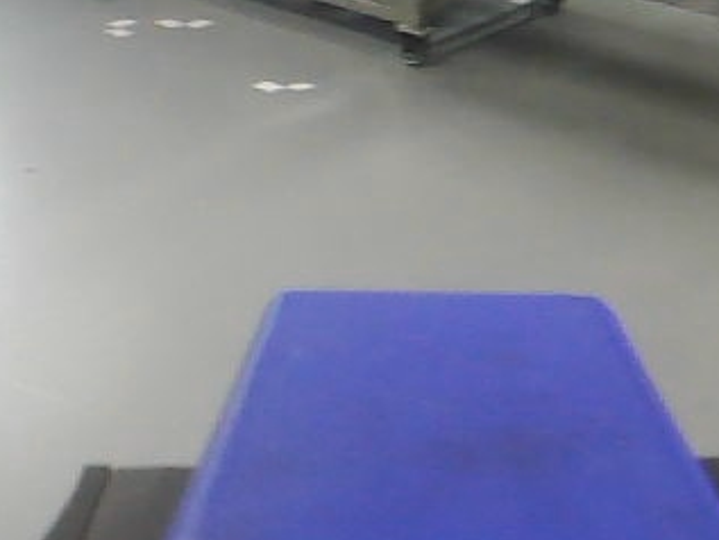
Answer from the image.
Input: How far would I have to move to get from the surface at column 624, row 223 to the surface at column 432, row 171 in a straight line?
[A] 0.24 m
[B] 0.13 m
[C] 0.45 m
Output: C
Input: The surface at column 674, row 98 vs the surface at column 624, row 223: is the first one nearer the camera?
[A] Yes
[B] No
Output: B
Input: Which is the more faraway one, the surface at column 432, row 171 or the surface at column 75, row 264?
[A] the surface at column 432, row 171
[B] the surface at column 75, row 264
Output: A
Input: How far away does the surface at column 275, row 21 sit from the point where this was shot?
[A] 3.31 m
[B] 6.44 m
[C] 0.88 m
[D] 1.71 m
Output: A
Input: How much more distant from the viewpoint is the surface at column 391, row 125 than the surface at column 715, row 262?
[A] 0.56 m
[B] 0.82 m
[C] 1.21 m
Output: A
